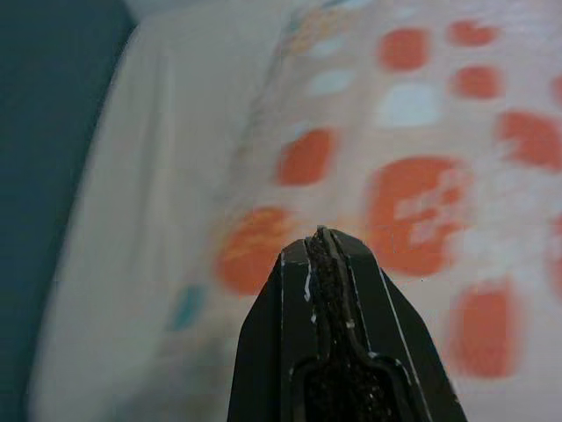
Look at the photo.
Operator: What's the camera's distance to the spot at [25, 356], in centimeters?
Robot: Approximately 41.6 centimetres.
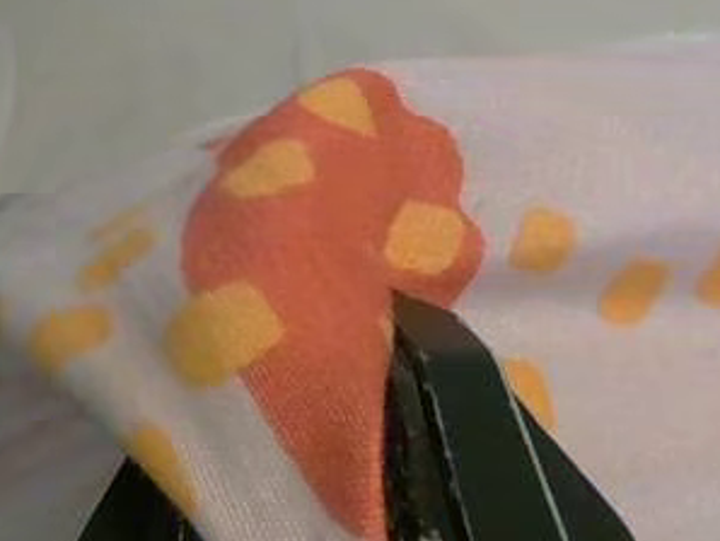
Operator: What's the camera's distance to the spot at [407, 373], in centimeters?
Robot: Approximately 7.9 centimetres.
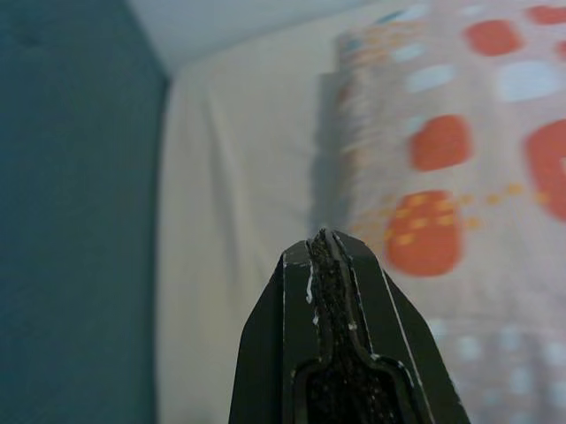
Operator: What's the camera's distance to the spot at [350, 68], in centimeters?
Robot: Approximately 45.8 centimetres.
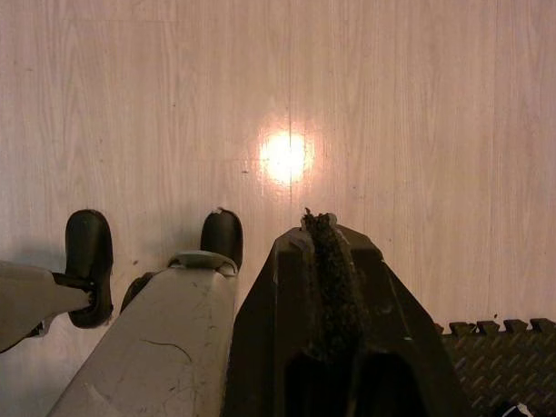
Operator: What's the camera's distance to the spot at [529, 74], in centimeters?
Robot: Approximately 64.7 centimetres.
